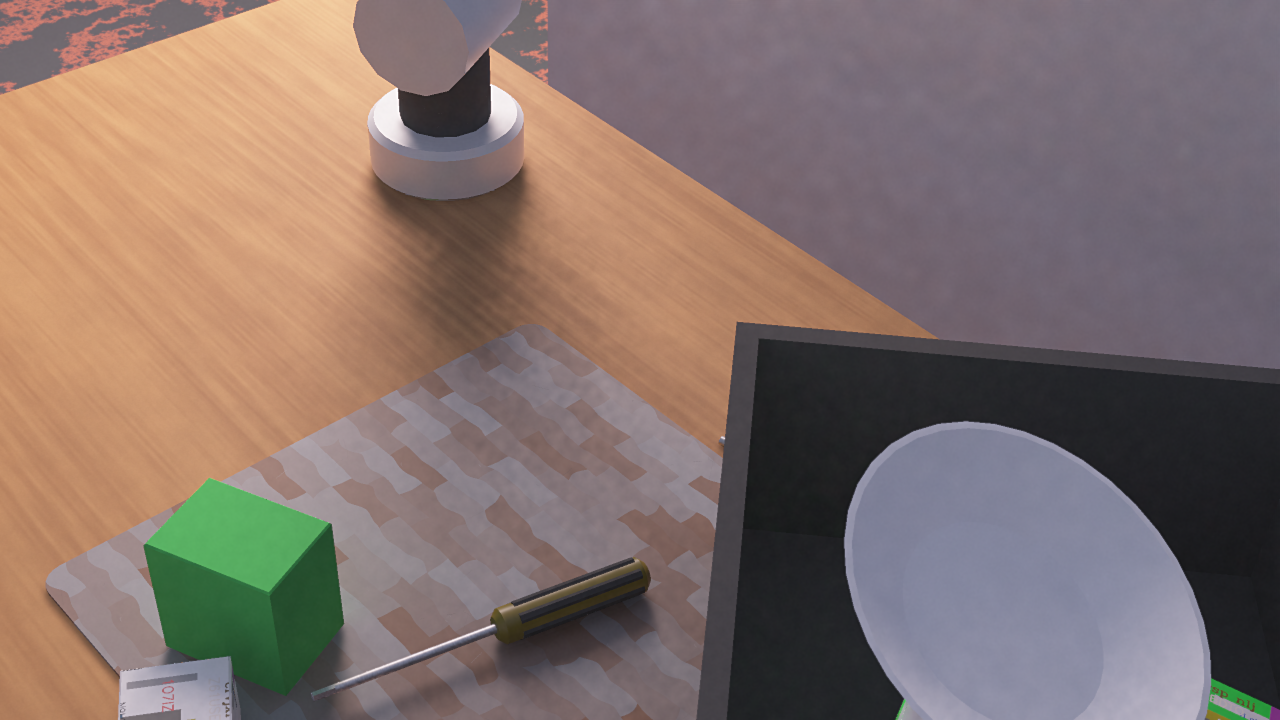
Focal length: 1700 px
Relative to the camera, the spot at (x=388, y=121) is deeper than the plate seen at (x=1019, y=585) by 379 mm.
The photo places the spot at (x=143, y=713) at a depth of 679 mm.
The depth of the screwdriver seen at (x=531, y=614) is 751 mm.
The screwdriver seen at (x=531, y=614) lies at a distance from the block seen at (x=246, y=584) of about 127 mm.
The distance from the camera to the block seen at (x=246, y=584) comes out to 695 mm.
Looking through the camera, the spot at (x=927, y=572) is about 637 mm away.
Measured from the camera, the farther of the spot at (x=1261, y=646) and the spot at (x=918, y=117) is the spot at (x=918, y=117).
